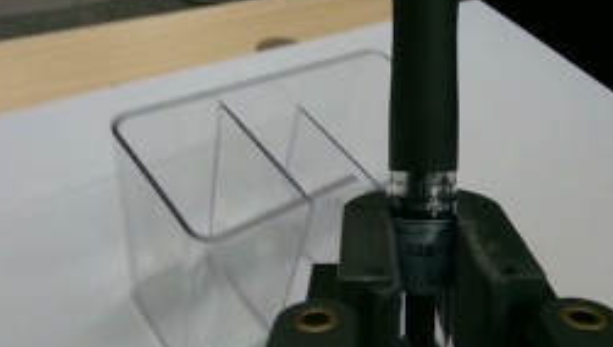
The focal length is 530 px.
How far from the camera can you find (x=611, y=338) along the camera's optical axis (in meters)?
0.061

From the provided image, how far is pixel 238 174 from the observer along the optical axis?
0.838 feet

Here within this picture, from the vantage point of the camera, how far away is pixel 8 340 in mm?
231

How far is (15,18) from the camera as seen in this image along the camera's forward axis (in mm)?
1573

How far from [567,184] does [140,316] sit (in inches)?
11.87

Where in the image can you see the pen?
[423,89]

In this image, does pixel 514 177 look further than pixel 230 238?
Yes

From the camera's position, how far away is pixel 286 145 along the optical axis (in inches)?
10.04

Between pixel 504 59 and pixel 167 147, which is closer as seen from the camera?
pixel 167 147

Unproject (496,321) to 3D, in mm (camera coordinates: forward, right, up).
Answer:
(72, 27, -21)

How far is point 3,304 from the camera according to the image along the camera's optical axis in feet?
0.795

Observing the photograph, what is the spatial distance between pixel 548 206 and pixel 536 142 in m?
0.071

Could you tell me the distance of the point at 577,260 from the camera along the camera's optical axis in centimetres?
31.9

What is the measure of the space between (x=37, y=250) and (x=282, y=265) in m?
0.133

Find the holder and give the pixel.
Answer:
[225, 208]

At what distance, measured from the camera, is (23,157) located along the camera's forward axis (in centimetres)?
30.3

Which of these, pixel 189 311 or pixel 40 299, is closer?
pixel 189 311

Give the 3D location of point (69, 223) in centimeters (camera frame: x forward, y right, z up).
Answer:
(27.8, -11.6, -2.5)

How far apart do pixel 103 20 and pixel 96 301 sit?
1561mm
